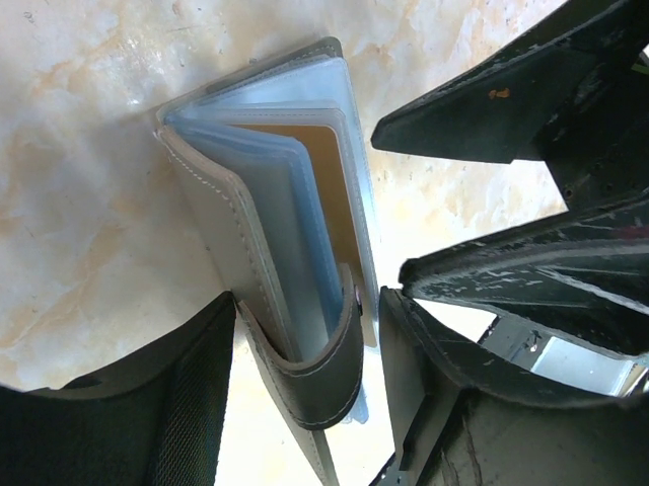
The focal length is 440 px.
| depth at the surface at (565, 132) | 171 mm |
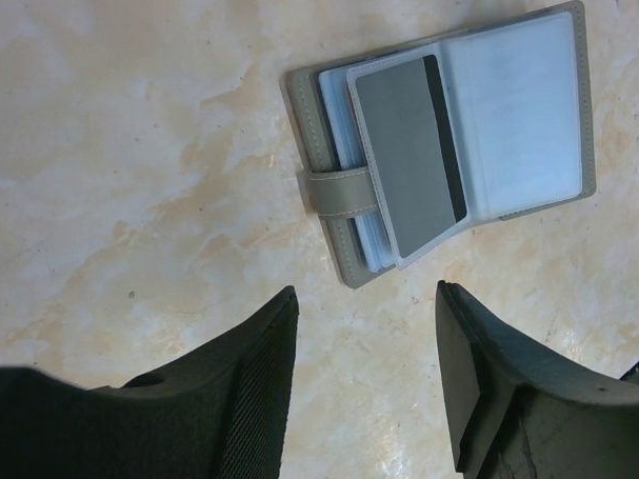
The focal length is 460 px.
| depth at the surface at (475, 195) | 237 mm |
